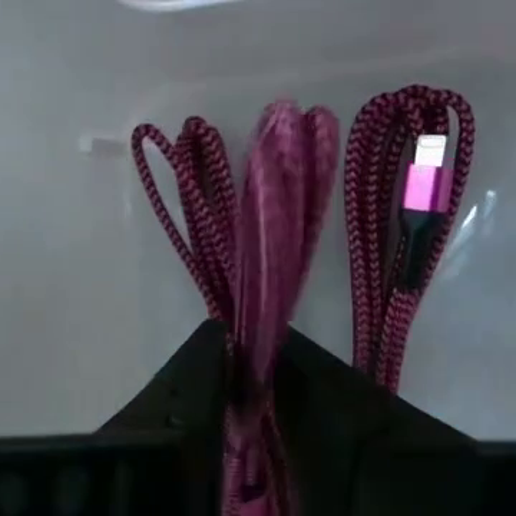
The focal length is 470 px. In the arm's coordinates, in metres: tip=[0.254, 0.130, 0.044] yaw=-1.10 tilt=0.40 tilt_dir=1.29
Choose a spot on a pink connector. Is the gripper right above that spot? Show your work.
Pink connector: pixel (422, 179)
Where the gripper would land: (253, 343)
Offset right in the image ~ 0.037 m
Offset up in the image ~ 0.038 m
Image right, in the arm's axes = (cos(yaw), sin(yaw)) = (cos(-1.10), sin(-1.10)) = (0.454, -0.891)
Image up, in the arm's axes = (-sin(yaw), cos(yaw)) = (0.891, 0.454)
Move = offset right * image right + offset up * image up = 0.037 * (0.454, -0.891) + 0.038 * (0.891, 0.454) = (0.051, -0.016) m
Target = tip + move = (0.254, 0.130) + (0.051, -0.016) = (0.305, 0.114) m
Distance to move = sqrt(0.051**2 + (-0.016)**2) = 0.053 m
Lined up (within 0.02 m)? 0.053 >= 0.02, so no
